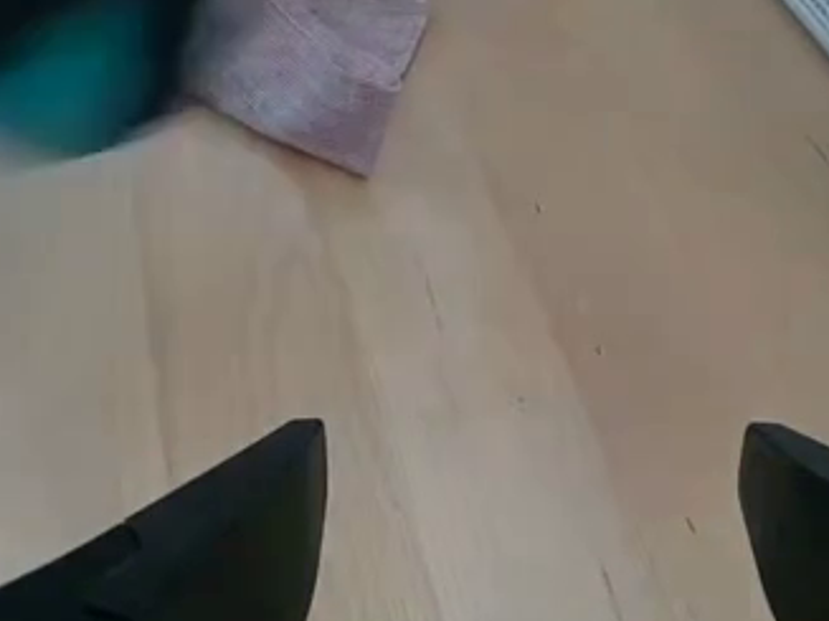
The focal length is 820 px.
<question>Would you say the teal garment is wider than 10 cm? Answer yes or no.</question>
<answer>No</answer>
